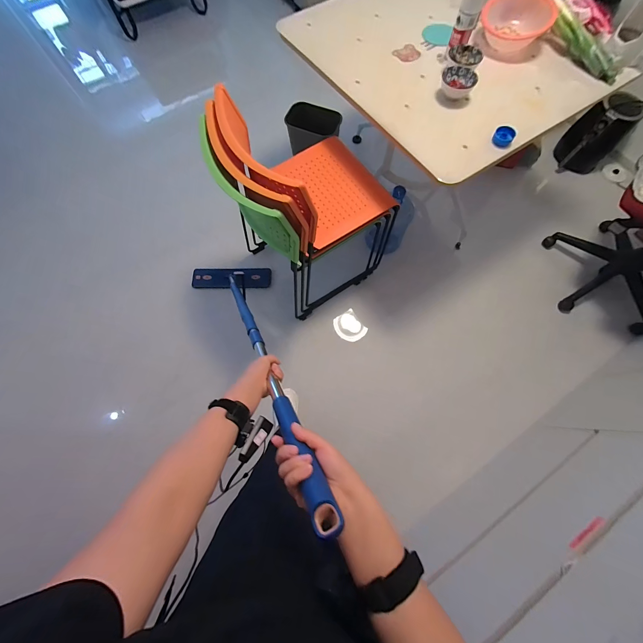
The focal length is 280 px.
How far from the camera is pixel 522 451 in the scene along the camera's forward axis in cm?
111.7

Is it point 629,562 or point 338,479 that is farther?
point 629,562

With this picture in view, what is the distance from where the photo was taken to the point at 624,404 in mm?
1103

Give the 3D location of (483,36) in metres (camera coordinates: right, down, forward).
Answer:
(0.588, -1.033, 1.014)

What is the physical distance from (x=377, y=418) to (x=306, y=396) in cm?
40.4

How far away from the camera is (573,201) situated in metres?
1.664

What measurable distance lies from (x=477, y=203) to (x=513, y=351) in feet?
3.489

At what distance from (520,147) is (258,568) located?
4.193ft

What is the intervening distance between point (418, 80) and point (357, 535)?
1.266 metres

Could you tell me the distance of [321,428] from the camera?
153.4 cm

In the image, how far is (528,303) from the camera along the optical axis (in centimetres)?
179.5

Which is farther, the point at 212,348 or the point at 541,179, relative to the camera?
the point at 541,179

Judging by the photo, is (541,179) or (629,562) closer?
(629,562)

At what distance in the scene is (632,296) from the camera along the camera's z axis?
141.7 centimetres

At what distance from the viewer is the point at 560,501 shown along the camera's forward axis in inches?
31.60

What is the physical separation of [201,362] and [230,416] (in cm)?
125.5

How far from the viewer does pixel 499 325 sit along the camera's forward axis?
1949 millimetres

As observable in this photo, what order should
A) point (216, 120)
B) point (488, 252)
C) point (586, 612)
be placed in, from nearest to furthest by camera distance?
1. point (586, 612)
2. point (216, 120)
3. point (488, 252)

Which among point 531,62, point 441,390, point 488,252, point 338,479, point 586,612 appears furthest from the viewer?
point 488,252

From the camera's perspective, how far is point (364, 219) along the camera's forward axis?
1047mm

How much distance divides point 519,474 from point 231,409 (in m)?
1.102

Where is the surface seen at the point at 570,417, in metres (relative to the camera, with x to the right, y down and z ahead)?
(1.110, 0.429, 1.246)

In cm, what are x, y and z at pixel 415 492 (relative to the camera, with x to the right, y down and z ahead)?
(44.3, 80.4, 131.4)
